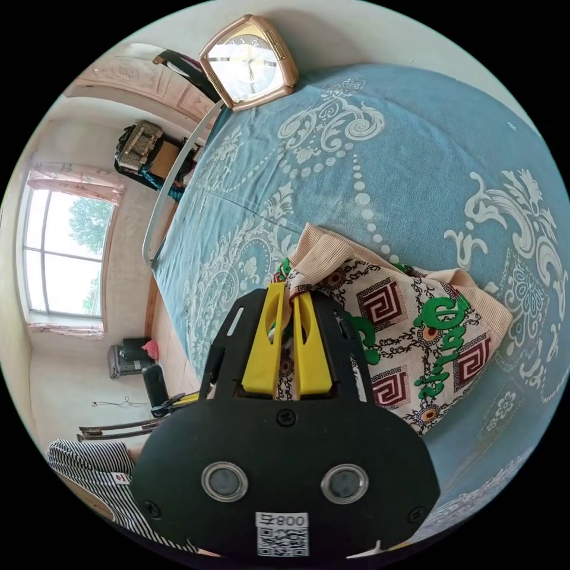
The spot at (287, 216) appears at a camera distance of 30 cm.
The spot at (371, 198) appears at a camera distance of 21 cm.
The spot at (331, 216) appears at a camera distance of 25 cm.
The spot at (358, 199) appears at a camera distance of 22 cm.
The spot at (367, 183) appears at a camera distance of 22 cm.
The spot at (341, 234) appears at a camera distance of 24 cm.
